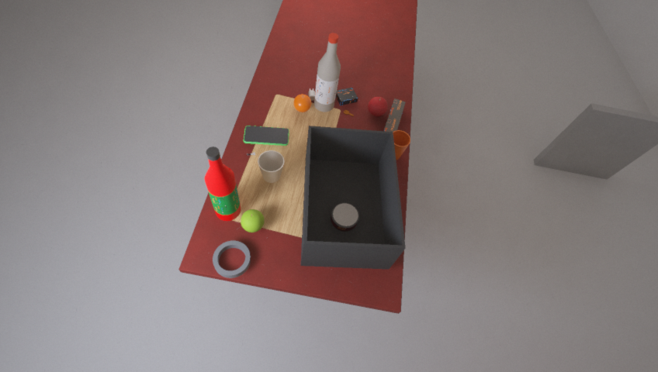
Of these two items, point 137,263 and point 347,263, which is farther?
point 137,263

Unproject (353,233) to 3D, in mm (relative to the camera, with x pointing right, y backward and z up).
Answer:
(75, -1127, -146)

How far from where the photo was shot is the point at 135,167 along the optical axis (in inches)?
83.76

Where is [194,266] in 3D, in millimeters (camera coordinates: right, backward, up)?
(-375, -1027, -224)

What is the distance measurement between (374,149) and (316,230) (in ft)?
1.06

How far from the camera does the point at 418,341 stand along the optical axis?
1808mm

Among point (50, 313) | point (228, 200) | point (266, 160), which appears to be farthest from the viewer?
point (50, 313)

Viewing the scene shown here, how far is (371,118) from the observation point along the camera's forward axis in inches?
54.45

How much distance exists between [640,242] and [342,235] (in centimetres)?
218.8

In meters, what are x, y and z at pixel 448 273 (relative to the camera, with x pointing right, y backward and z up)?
(0.649, -2.006, -0.480)

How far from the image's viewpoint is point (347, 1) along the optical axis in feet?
5.73

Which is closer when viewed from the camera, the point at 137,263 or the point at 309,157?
the point at 309,157

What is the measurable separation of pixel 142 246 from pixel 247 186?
105.5 cm

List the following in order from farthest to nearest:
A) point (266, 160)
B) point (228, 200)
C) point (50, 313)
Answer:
point (50, 313)
point (266, 160)
point (228, 200)

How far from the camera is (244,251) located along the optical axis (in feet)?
3.43

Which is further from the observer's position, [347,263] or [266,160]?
[266,160]

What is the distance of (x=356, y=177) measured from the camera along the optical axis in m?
1.23

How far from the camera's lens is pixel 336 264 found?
3.445 ft

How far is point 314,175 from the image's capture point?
48.03 inches

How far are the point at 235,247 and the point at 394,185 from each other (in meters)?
0.49

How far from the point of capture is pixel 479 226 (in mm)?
2181

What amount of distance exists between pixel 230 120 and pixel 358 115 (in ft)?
4.13

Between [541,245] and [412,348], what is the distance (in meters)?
1.02
